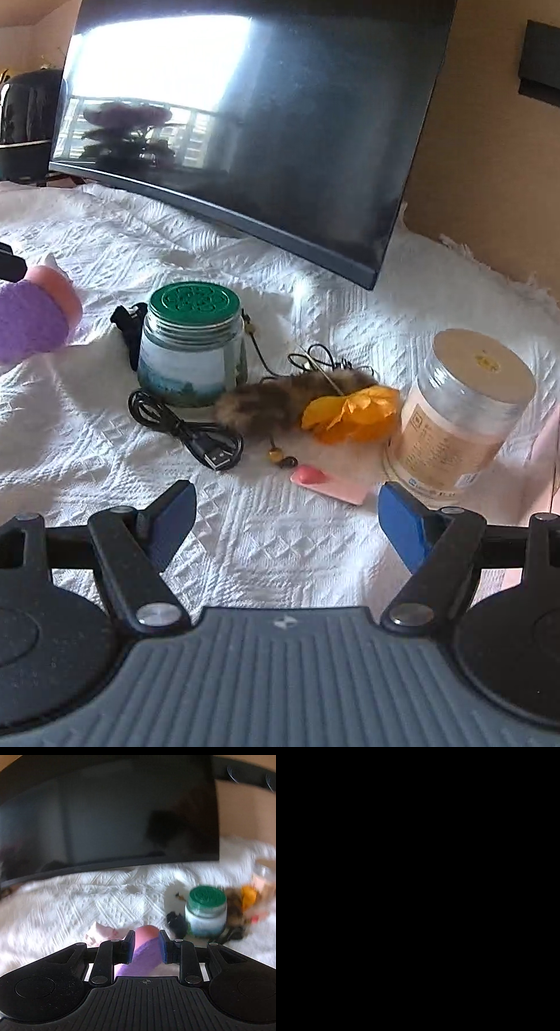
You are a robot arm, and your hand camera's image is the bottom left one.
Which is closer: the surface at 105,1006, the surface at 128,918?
surface at 105,1006

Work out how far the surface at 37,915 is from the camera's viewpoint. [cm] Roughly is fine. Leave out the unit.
33

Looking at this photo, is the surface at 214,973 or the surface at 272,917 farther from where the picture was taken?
surface at 272,917

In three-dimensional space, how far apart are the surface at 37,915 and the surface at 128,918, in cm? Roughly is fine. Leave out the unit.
23

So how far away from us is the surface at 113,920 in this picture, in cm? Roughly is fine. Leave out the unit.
29

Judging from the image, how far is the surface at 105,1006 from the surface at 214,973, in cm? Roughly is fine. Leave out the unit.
5

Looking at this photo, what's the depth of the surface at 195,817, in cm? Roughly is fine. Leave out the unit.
31

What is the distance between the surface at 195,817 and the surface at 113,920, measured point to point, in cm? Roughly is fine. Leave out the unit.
28

